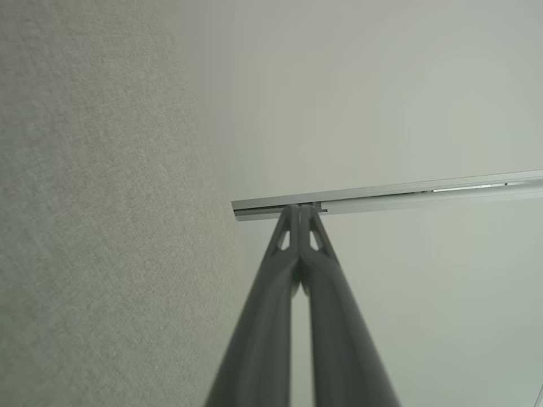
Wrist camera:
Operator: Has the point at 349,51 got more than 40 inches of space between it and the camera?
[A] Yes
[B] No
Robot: B
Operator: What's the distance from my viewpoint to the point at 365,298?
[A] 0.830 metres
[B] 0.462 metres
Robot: A
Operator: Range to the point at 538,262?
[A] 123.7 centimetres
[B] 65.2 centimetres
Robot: B
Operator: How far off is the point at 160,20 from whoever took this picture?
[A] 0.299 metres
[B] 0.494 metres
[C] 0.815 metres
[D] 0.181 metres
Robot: A
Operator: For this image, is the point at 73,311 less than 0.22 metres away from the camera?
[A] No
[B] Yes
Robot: B
